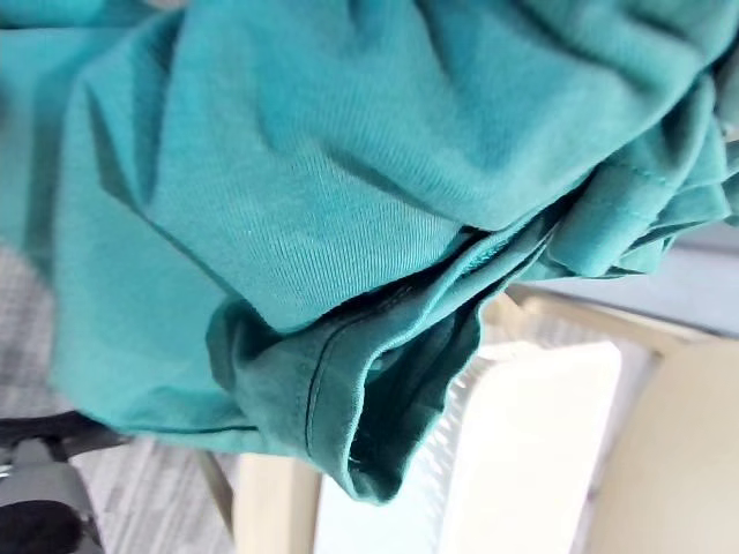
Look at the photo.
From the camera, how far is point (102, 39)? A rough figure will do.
6cm

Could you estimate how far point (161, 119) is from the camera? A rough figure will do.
6cm

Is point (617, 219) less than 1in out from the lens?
nope

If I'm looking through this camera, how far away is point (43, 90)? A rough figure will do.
7cm

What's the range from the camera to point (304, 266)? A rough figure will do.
7cm

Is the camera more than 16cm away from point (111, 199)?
nope

